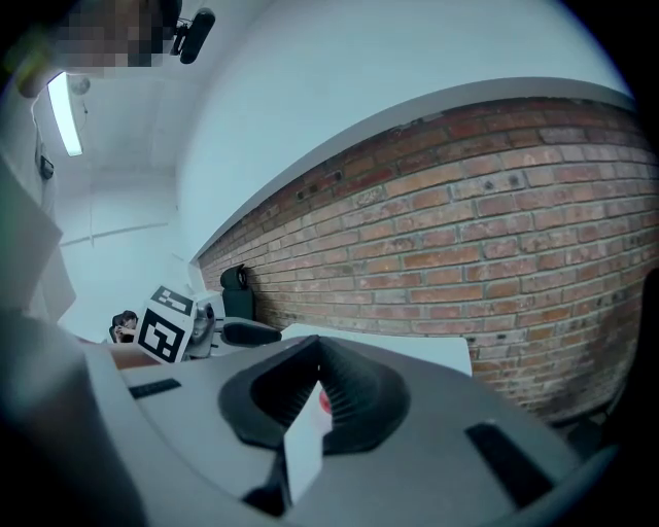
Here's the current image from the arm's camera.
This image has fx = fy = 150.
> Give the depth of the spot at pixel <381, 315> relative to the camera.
53.4 cm.
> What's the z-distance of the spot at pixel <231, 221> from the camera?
83.6 cm.
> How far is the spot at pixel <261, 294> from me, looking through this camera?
97.6 cm.
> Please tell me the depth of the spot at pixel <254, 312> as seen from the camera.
82.2 cm.
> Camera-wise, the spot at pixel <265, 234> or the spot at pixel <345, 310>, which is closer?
The spot at pixel <345, 310>.
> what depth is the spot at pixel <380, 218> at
47.0 cm.
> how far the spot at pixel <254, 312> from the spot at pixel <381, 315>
68.4 cm.
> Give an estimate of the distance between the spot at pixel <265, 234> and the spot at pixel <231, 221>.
25.3 cm.
